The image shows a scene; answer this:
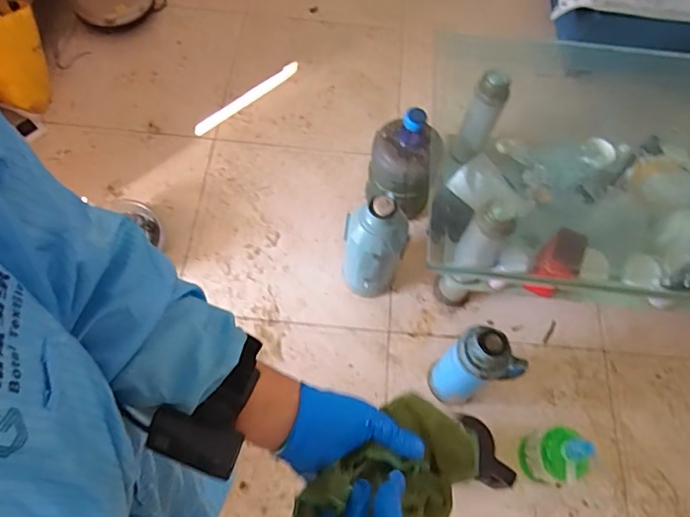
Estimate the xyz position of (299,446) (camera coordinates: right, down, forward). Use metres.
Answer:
(-0.039, 0.160, 0.432)

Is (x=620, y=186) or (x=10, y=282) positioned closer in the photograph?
(x=10, y=282)

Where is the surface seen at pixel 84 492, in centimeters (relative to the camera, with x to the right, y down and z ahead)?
(-12.4, 11.2, 24.1)

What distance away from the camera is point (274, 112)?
70.98 inches

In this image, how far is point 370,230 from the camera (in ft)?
4.01

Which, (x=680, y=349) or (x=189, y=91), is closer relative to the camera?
(x=680, y=349)

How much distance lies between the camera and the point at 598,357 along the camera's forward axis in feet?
4.88

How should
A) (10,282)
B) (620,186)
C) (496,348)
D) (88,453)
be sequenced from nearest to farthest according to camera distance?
1. (10,282)
2. (88,453)
3. (496,348)
4. (620,186)

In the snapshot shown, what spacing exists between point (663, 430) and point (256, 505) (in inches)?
44.47

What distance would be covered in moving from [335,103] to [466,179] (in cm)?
66.5

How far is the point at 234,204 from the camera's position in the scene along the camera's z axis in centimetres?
163.4

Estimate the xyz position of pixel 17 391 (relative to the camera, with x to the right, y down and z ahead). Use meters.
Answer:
(-0.132, 0.054, 0.205)

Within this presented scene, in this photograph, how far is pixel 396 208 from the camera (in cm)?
116.3

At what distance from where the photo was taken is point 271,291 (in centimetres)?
152.4

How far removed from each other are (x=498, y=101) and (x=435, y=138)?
0.20 meters

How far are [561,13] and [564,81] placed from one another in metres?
0.43

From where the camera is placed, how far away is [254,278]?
153.3 cm

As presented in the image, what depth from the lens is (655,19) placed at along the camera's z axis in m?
1.80

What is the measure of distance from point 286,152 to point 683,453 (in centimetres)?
148.9

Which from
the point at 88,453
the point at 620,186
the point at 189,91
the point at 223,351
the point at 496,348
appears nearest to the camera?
the point at 88,453

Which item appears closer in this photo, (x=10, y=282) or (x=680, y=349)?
(x=10, y=282)

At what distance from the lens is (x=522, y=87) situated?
1535 millimetres

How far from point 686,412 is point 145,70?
7.025 feet
